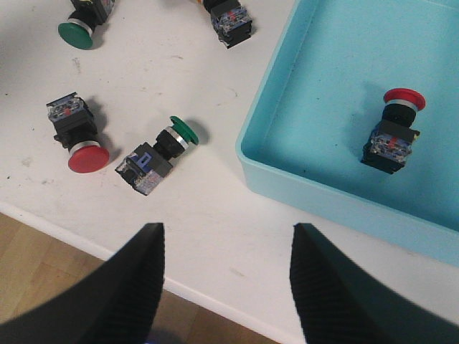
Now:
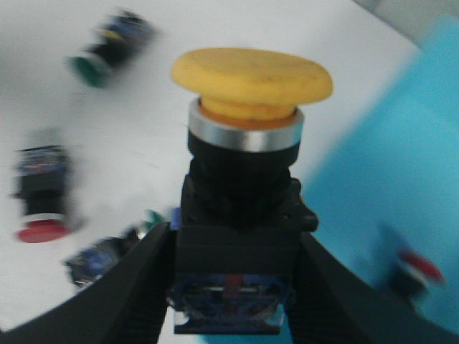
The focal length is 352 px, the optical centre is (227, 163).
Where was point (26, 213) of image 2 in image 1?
[70, 147]
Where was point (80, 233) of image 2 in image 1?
[118, 159]
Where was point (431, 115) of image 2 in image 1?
out of view
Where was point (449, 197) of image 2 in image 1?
[409, 43]
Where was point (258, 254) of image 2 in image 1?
moved
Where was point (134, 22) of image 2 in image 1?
out of view
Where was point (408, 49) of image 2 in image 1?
out of view
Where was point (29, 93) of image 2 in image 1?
[38, 69]
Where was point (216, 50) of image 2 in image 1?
out of view
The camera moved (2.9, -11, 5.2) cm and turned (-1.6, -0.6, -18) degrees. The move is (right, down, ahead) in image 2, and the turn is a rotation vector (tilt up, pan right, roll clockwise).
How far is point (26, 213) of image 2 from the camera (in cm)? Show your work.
In image 1: (70, 147)
Lens distortion: small
With the camera's turn undone = (70, 147) rotated by (1.6, 0.6, 18) degrees = (88, 90)
Parallax in y = 90 - 213 = -123 px
Pixels from centre = 90 - 163 = -73 px
Depth = (focal length * move down - pixels from centre * move ahead) / parallax = (352 * (-11) - (-73) * 5.2) / (-123) = (-3872 - (-379.6)) / (-123) = -3492.4 / (-123) = 28.4 cm
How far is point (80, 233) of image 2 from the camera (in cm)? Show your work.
In image 1: (118, 159)
Lens distortion: small
With the camera's turn undone = (118, 159) rotated by (1.6, 0.6, 18) degrees = (130, 116)
Parallax in y = 116 - 233 = -117 px
Pixels from centre = 116 - 163 = -47 px
Depth = (focal length * move down - pixels from centre * move ahead) / parallax = (352 * (-11) - (-47) * 5.2) / (-117) = (-3872 - (-244.4)) / (-117) = -3627.6 / (-117) = 31.0 cm
